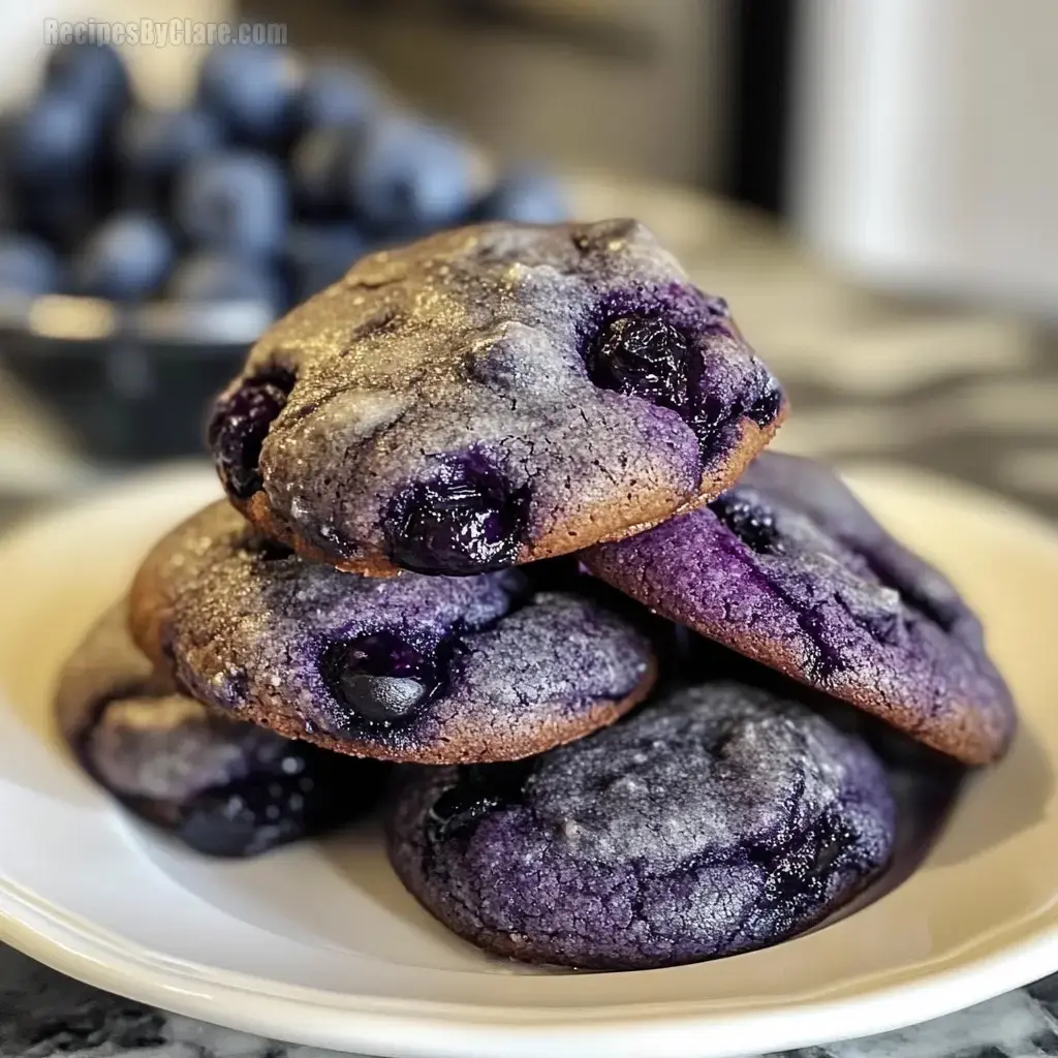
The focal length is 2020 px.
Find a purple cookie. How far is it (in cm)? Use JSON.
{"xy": [493, 402], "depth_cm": 23.5}
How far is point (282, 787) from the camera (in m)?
0.272
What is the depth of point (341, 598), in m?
0.251
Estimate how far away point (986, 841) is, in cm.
25.6
